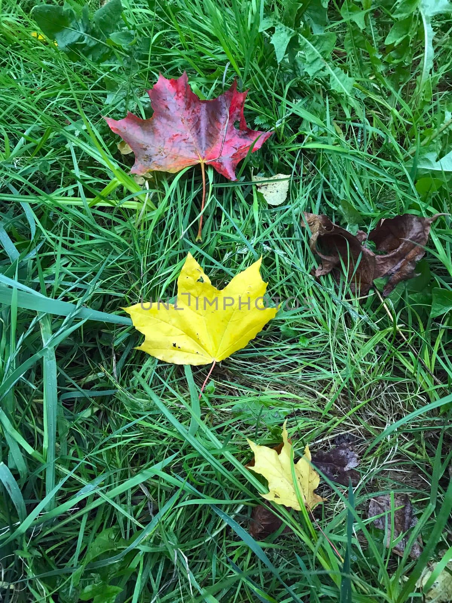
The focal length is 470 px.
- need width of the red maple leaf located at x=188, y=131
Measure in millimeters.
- 139 mm.
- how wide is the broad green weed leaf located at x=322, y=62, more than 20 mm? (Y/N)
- Y.
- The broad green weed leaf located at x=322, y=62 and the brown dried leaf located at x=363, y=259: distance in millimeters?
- 183 mm.
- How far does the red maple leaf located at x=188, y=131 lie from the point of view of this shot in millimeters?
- 400 mm.
